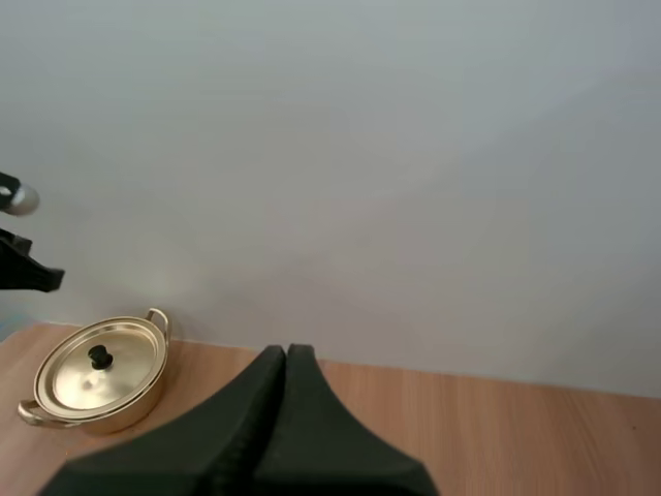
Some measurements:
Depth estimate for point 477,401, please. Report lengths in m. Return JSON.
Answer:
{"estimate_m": 0.584}
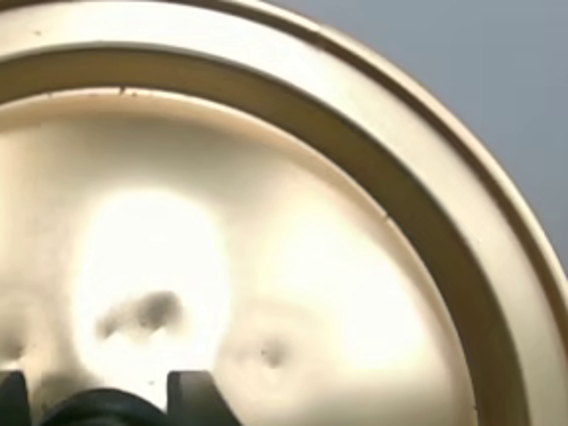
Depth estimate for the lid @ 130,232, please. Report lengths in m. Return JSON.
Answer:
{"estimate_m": 0.147}
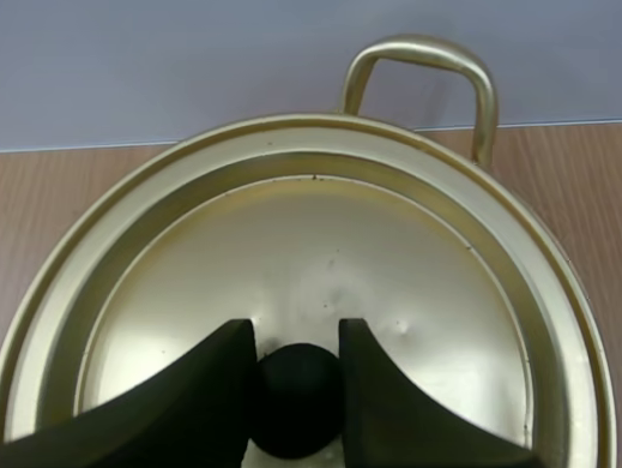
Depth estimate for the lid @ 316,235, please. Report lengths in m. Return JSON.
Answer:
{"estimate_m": 0.149}
